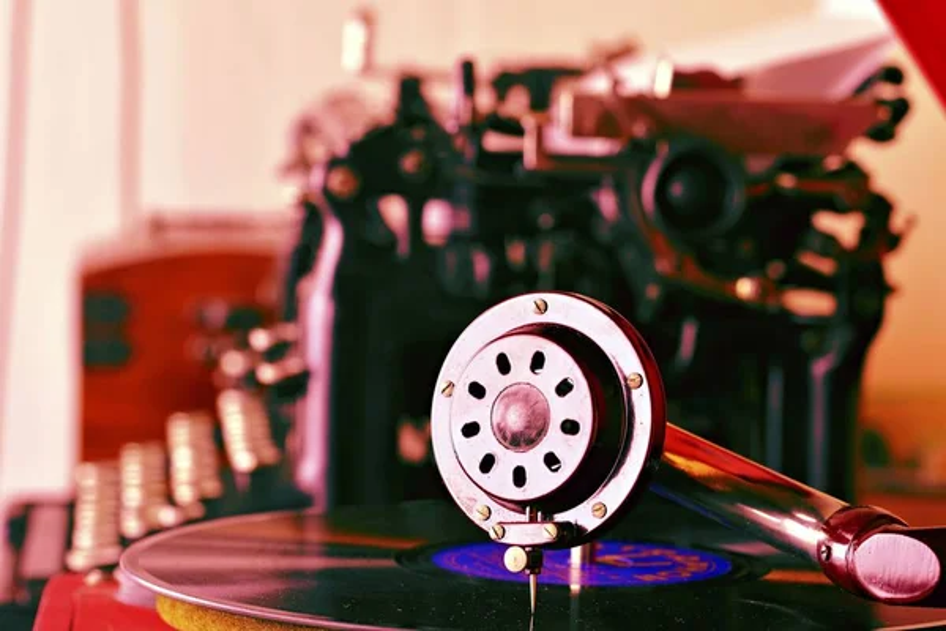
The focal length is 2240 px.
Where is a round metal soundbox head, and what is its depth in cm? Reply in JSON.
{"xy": [547, 415], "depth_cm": 48.3}
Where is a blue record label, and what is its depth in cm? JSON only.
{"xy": [595, 573], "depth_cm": 56.0}
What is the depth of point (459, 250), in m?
0.783
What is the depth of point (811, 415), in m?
0.746
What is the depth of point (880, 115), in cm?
74.2
